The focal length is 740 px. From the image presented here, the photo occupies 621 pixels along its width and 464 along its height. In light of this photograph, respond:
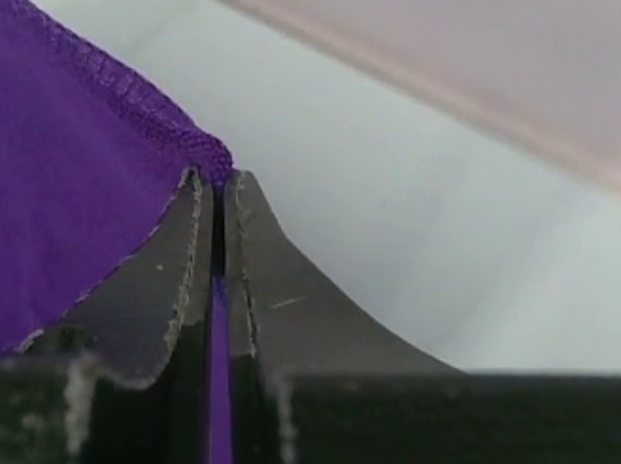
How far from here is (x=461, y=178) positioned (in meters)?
0.42

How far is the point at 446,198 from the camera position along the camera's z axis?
1.366 ft

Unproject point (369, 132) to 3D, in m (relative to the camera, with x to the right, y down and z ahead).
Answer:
(0.032, -0.061, 0.439)

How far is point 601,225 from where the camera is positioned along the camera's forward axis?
1.313ft

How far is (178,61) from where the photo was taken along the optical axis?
0.47 m

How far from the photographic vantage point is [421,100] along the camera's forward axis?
0.44 m

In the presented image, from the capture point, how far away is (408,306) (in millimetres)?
385

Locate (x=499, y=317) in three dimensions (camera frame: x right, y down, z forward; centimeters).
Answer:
(9.3, 4.2, 38.1)

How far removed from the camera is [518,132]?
0.42 m

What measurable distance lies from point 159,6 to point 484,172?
260 millimetres

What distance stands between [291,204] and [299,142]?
44 mm

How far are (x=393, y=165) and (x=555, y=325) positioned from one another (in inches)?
4.91

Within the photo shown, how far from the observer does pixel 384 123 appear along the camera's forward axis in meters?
0.44

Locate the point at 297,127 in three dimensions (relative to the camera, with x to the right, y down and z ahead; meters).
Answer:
(-0.012, -0.066, 0.443)

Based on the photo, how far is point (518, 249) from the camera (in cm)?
39.7
